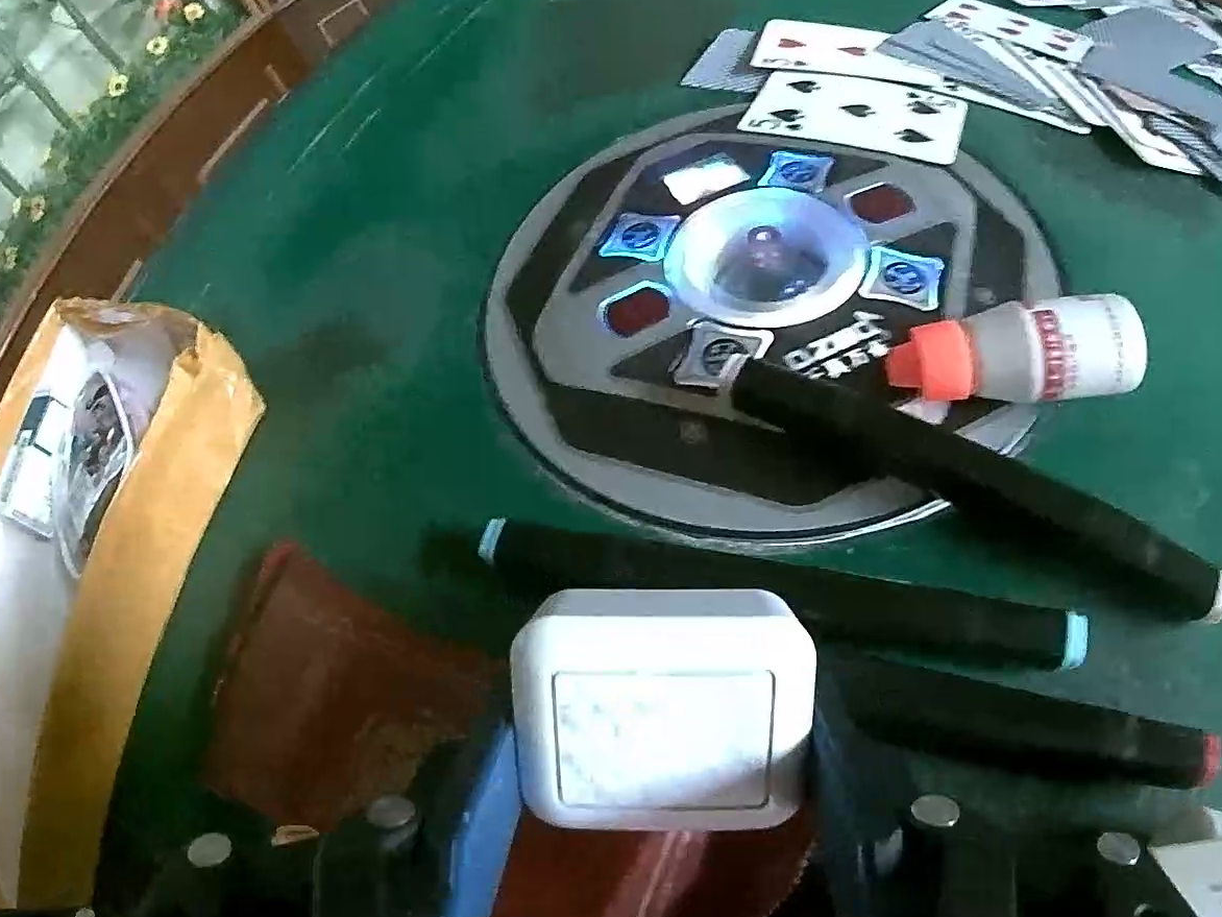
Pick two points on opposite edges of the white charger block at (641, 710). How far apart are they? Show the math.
Real size ~ 4.8 cm
Edge pixels: (512, 711), (813, 709)
Apparent size = sqrt((813 - 512)**2 + (711 - 709)**2) = 301 px
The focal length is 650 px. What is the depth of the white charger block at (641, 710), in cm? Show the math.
Depth = focal length * real size / apparent size = 650 * 4.8 / 301 = 10.4 cm
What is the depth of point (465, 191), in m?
0.248
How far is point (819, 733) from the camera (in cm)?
9.9
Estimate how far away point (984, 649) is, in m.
0.127
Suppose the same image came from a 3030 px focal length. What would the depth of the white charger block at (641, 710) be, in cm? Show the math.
Depth = focal length * real size / apparent size = 3030 * 4.8 / 301 = 48.3 cm
